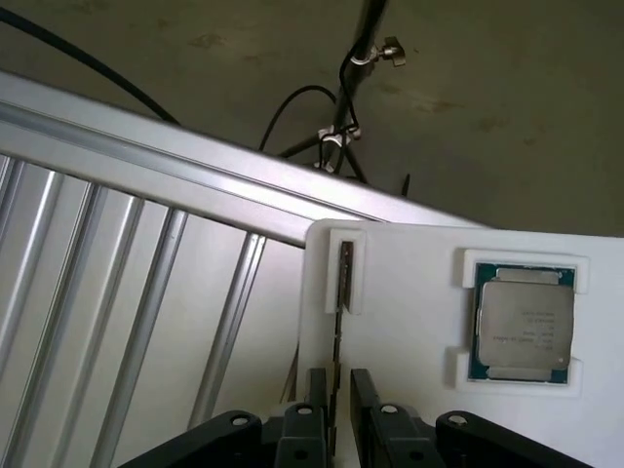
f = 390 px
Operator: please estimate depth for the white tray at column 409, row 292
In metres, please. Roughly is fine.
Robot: 0.18 m from the camera.
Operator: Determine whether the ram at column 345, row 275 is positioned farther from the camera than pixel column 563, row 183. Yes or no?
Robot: No
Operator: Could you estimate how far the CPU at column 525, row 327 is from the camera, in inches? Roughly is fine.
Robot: Somewhere near 7 in.
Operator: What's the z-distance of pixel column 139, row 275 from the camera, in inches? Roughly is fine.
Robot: Approximately 7 in.
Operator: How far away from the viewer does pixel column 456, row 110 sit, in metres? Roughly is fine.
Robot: The depth is 1.07 m.
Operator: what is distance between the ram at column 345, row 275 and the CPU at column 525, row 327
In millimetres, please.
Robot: 84 mm or so.
